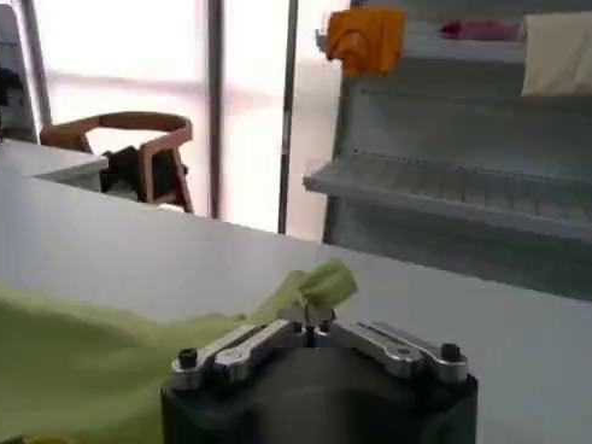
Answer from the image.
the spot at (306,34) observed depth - 1.6m
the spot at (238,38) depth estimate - 1.7m
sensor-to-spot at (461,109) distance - 1.2m
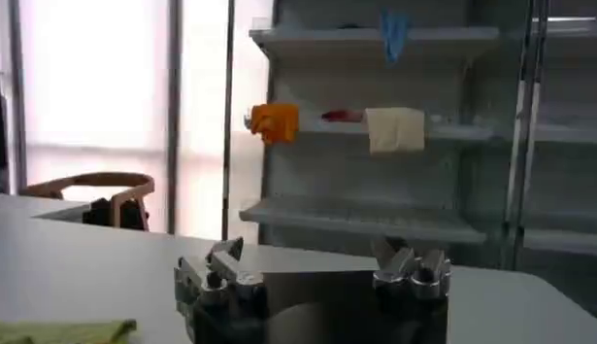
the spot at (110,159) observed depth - 2.1m
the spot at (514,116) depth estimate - 1.0m
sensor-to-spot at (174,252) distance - 0.6m
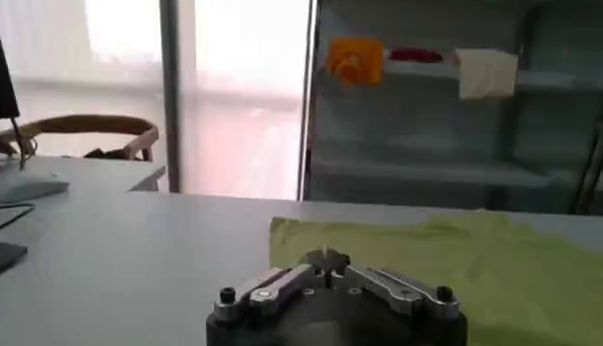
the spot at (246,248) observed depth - 0.4m
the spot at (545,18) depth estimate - 1.3m
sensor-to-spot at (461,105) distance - 1.5m
